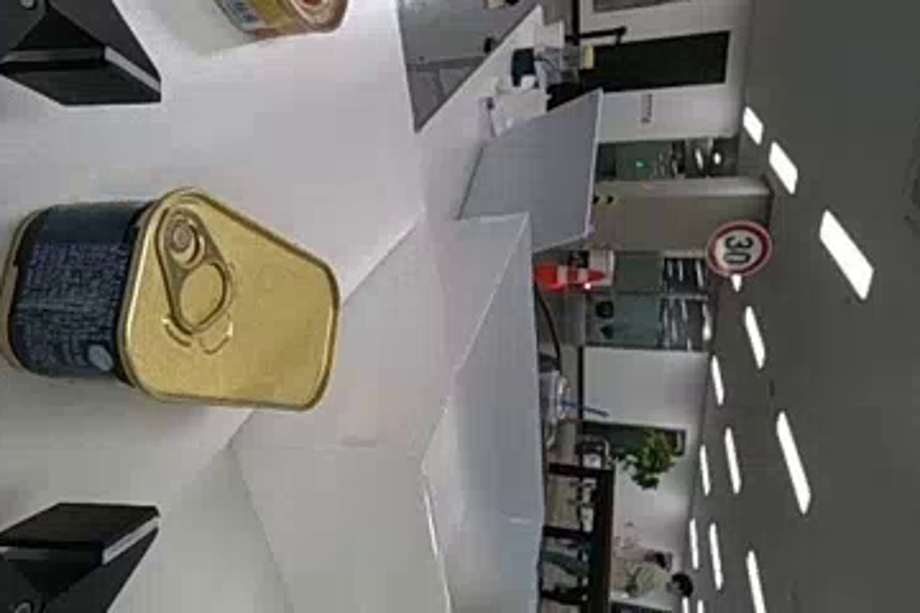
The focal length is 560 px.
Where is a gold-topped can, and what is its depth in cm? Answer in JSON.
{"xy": [121, 284], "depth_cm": 14.1}
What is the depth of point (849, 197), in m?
4.71
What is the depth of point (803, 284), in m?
5.83
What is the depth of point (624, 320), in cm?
1148.1
